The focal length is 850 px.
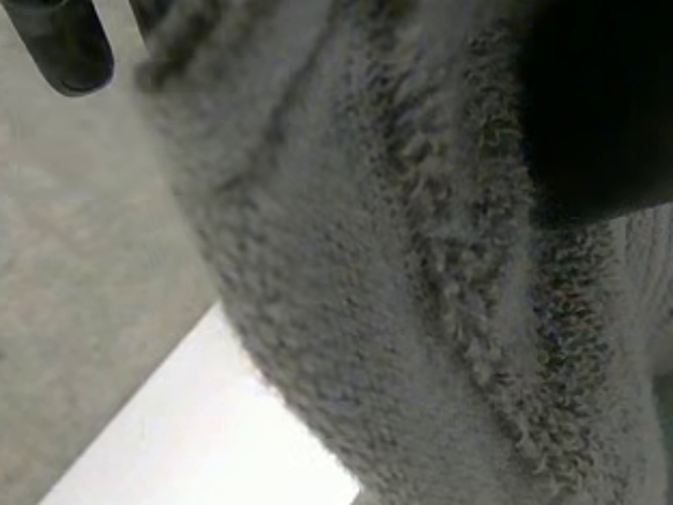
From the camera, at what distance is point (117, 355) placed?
28.42 inches

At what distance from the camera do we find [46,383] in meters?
0.695

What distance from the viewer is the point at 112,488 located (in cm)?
60.7

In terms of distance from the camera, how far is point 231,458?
519 mm

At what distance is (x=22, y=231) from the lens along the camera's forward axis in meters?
0.686

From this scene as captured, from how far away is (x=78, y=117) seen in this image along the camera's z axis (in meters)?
0.705

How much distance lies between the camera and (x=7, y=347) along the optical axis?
0.681 m

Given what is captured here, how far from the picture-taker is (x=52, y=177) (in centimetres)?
69.6

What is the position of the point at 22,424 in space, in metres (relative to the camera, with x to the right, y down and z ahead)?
(-0.246, 0.137, 0.687)

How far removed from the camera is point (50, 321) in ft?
2.283
